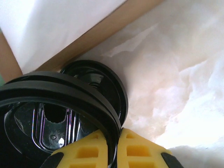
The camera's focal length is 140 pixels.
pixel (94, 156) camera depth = 3 in.
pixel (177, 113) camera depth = 5 in.
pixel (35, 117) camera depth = 4 in.
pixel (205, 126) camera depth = 5 in.
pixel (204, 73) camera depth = 5 in.
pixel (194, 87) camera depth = 5 in.
